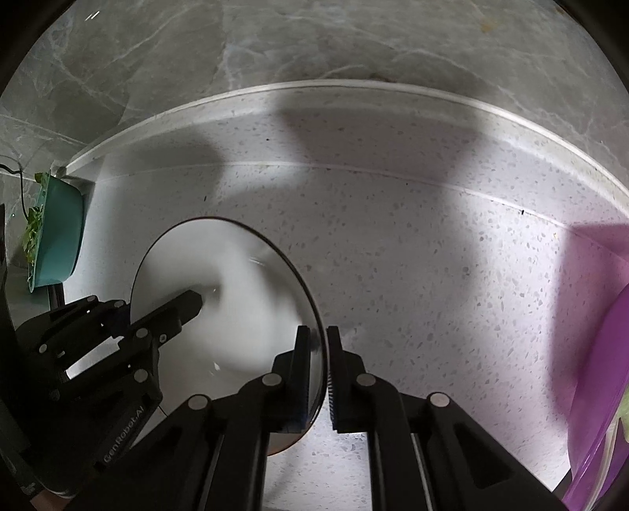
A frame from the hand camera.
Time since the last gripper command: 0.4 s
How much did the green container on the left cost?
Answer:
The photo can't show what the green container cost, so I can't tell.
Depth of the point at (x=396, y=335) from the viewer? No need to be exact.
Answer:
Looking through the camera, the point at (x=396, y=335) is about 13cm away.
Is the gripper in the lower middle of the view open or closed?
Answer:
It is nearly closed, with its jaws pinching the rim of something.
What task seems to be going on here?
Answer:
Handling a round white dish
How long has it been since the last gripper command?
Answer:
It has been 0.4 s since the last gripper command.
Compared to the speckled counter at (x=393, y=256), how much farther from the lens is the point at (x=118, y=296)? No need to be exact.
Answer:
How much farther the point at (x=118, y=296) is than the speckled counter at (x=393, y=256) from the camera: 7cm.
